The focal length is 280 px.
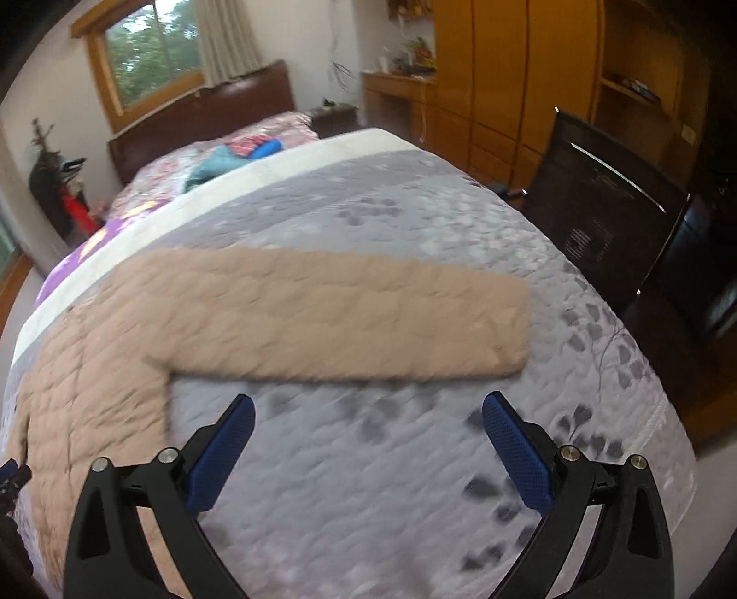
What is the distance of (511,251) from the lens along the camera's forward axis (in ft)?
1.078

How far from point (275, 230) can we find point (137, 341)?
0.859 ft

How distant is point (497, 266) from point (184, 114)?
2.796 meters

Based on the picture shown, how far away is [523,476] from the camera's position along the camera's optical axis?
7.0 centimetres

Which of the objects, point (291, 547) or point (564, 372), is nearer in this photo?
point (291, 547)

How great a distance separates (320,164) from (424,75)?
75.18 inches

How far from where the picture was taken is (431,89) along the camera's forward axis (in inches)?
55.99

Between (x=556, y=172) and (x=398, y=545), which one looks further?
(x=556, y=172)

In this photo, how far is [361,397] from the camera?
0.799ft

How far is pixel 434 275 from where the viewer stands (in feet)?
0.972

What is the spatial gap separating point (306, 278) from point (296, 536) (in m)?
0.264

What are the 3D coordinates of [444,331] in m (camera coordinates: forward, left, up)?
(0.256, -0.070, -0.016)

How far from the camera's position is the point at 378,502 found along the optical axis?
19.1 centimetres

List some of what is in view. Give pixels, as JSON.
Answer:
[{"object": "dark chair", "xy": [607, 208]}]

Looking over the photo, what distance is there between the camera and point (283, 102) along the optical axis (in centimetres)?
195.7

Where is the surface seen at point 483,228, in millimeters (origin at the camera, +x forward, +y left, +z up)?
(354, -159, 119)

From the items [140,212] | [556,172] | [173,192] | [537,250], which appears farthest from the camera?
[173,192]

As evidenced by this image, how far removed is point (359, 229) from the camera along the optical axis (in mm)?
372
